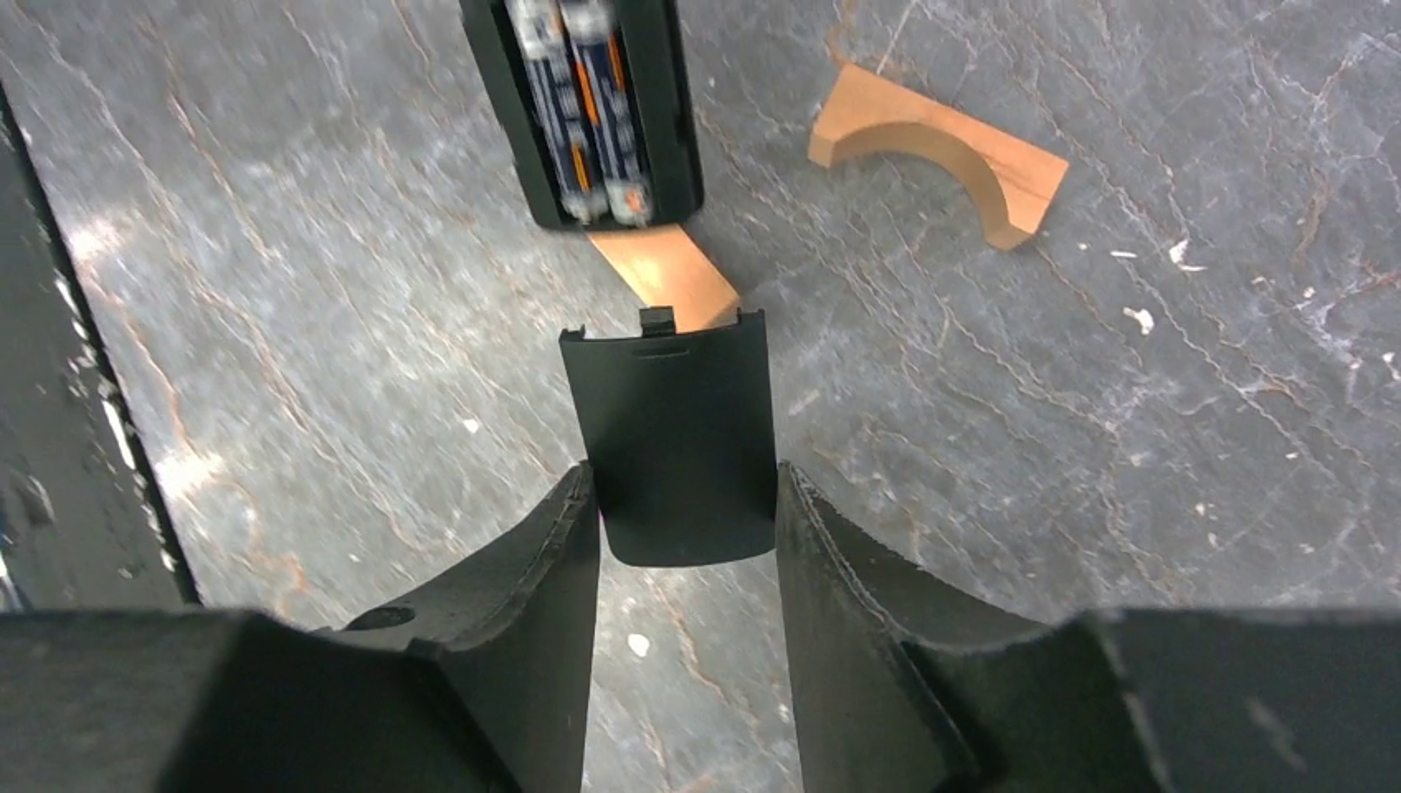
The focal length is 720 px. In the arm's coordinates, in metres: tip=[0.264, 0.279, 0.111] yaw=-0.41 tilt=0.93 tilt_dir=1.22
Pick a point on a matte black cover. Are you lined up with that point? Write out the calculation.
Matte black cover: pixel (673, 403)
Spot straight below the gripper: (690, 480)
Error right in the picture ≈ -0.002 m
Error up in the picture ≈ 0.015 m
Picture right, in the arm's axes = (cos(yaw), sin(yaw)) = (cos(-0.41), sin(-0.41)) = (0.917, -0.399)
Picture up, in the arm's axes = (-sin(yaw), cos(yaw)) = (0.399, 0.917)
Move = error right · picture right + error up · picture up = -0.002 · (0.917, -0.399) + 0.015 · (0.399, 0.917) = (0.004, 0.015) m
New position = tip + move = (0.264, 0.279) + (0.004, 0.015) = (0.268, 0.294) m
Distance to move = √(0.004² + 0.015²) = 0.016 m
Lined up (within 0.02 m)? 0.016 < 0.02, so yes
